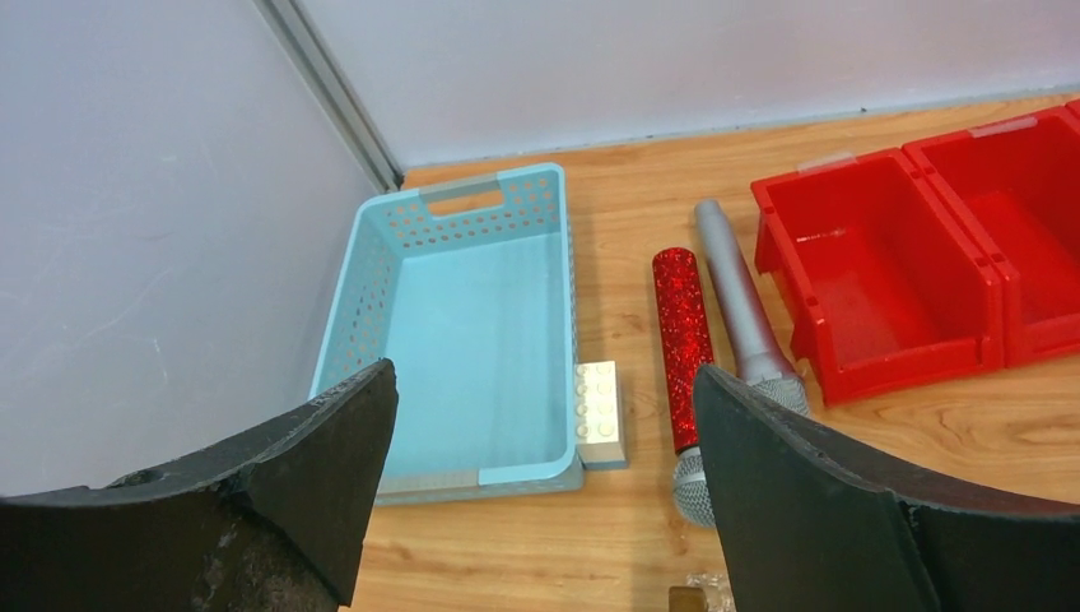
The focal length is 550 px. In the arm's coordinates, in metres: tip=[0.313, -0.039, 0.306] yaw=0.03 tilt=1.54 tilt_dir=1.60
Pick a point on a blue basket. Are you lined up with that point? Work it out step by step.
Blue basket: pixel (455, 281)
Where the gripper would land if it went straight down: (645, 587)
Gap right in the picture ≈ -0.164 m
Gap up in the picture ≈ 0.295 m
Picture right, in the arm's axes = (cos(yaw), sin(yaw)) = (cos(0.03), sin(0.03)) = (1.000, 0.030)
Picture up, in the arm's axes = (-sin(yaw), cos(yaw)) = (-0.030, 1.000)
Move = gap right · picture right + gap up · picture up = -0.164 · (1.000, 0.030) + 0.295 · (-0.030, 1.000) = (-0.173, 0.290) m
New position = tip + move = (0.313, -0.039) + (-0.173, 0.290) = (0.140, 0.251) m
Distance to move = √((-0.173)² + 0.290²) = 0.338 m
Lined up (within 0.02 m)? 0.338 ≥ 0.02, so no
